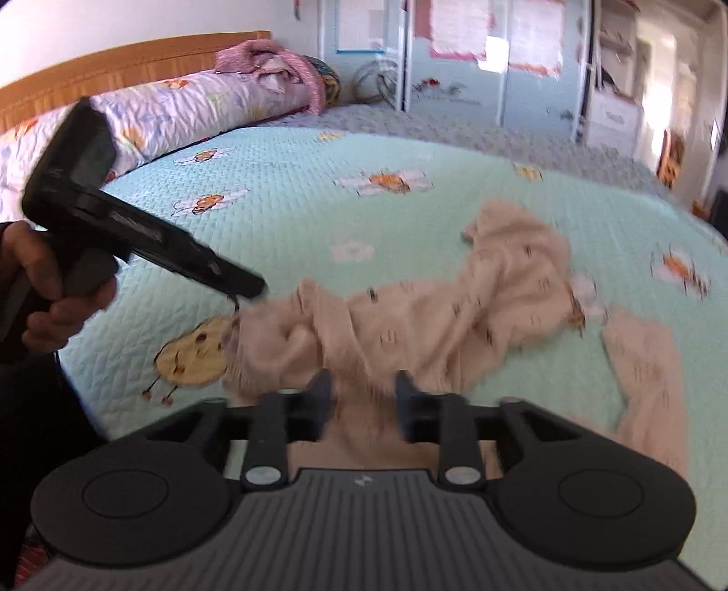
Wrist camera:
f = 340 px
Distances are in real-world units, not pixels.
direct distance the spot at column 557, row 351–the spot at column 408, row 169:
20.0 in
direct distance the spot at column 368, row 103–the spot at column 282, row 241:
95.2 in
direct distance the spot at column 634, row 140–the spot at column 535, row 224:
88.8 in
